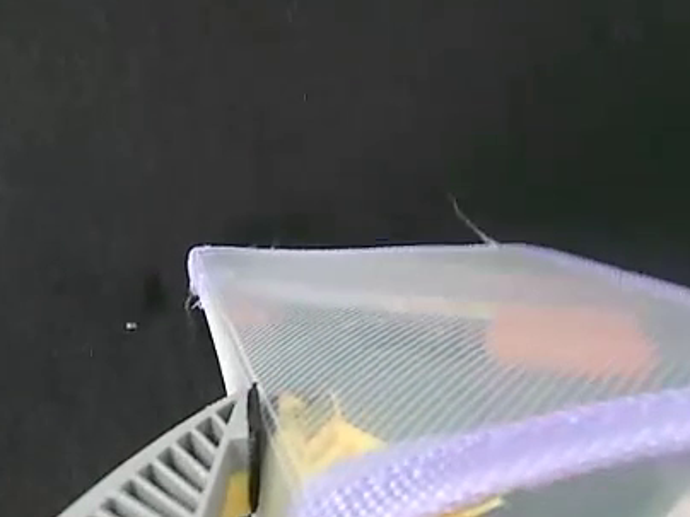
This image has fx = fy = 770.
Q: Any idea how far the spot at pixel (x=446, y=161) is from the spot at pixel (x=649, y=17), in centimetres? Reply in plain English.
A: The 3D distance between the spot at pixel (x=446, y=161) and the spot at pixel (x=649, y=17) comes to 11.9cm.
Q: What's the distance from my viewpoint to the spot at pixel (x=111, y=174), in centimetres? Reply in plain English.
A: Seen from the camera, the spot at pixel (x=111, y=174) lies at a depth of 34.3cm.
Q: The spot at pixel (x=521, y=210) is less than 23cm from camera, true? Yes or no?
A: No
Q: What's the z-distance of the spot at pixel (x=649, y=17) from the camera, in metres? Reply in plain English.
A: The range from the camera to the spot at pixel (x=649, y=17) is 0.364m.
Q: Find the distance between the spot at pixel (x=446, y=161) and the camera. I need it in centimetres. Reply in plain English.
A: The depth of the spot at pixel (x=446, y=161) is 34.8cm.
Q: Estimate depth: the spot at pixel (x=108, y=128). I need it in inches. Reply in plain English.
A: The z-distance from the camera to the spot at pixel (x=108, y=128) is 13.7in.
